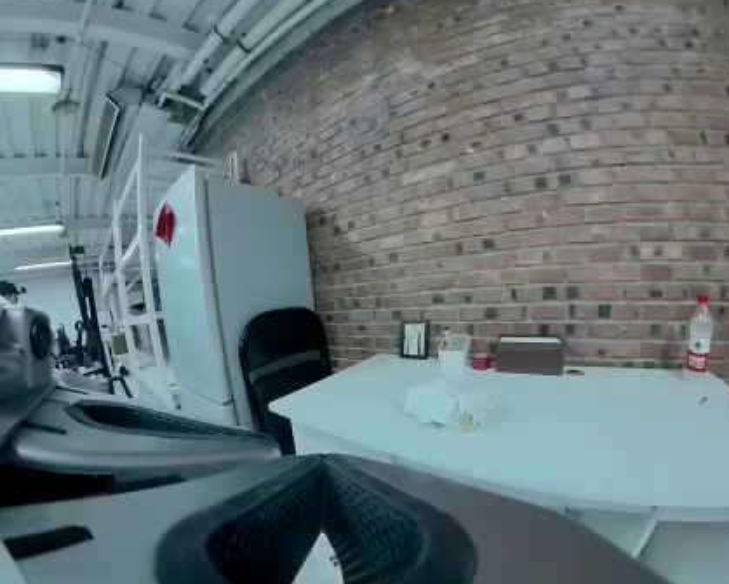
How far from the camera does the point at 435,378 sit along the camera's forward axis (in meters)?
0.759

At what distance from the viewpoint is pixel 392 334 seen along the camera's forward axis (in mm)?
1083

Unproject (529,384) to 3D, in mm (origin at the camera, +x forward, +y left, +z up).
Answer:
(622, -446, -233)

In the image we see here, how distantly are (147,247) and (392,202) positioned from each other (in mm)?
1138

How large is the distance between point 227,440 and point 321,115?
1.479 metres

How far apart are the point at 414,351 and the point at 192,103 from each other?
87.19 inches

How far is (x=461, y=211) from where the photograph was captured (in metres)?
0.908

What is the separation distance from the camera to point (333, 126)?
1.176 m

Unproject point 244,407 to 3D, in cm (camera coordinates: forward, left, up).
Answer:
(81.7, 42.8, -40.9)

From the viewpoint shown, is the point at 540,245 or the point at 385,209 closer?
the point at 540,245

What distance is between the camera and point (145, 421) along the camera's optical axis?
0.264 feet

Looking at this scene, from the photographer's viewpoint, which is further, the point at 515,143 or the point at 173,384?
the point at 173,384

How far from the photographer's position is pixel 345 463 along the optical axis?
0.088 meters

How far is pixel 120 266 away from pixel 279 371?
1.732m

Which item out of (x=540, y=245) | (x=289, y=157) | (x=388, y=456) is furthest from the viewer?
(x=289, y=157)

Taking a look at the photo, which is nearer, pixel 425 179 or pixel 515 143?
pixel 515 143

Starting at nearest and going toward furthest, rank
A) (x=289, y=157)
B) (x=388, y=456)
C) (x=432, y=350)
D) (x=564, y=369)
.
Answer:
(x=388, y=456)
(x=564, y=369)
(x=432, y=350)
(x=289, y=157)

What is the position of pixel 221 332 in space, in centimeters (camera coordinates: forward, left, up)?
(80.4, 48.3, -13.0)

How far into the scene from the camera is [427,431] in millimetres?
468

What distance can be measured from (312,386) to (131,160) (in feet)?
9.393

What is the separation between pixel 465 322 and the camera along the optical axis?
0.919 meters

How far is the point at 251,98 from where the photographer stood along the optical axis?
4.983ft

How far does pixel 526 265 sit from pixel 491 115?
1.726ft
